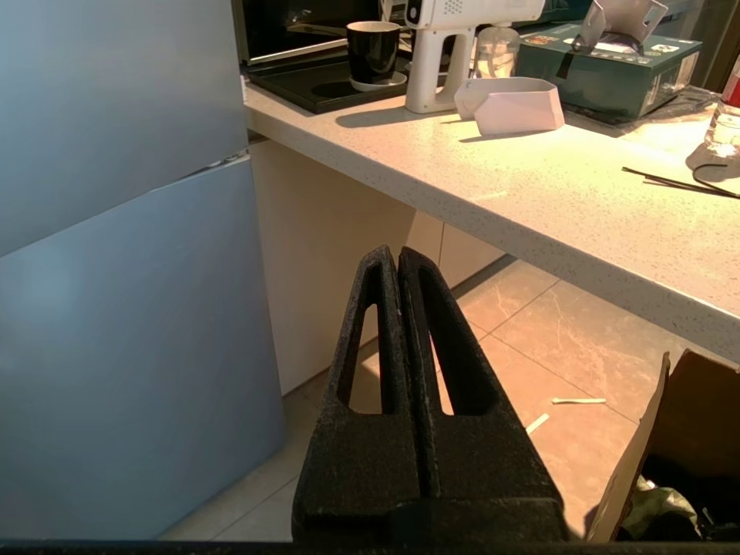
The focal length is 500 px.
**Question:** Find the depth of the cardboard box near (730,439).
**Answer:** Somewhere near 41.7 in.

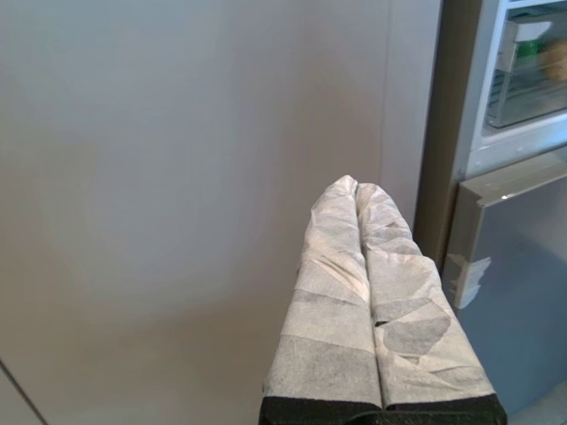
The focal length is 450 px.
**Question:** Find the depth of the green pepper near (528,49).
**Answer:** Somewhere near 22.7 in.

